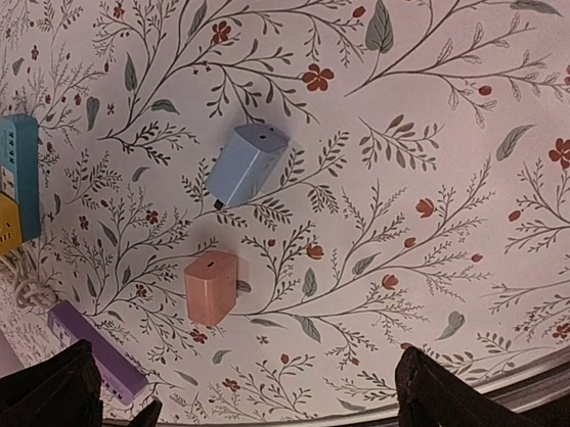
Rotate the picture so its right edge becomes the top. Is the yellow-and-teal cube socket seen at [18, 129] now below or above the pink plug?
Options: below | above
below
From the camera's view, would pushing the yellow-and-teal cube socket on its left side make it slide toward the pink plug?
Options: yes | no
yes
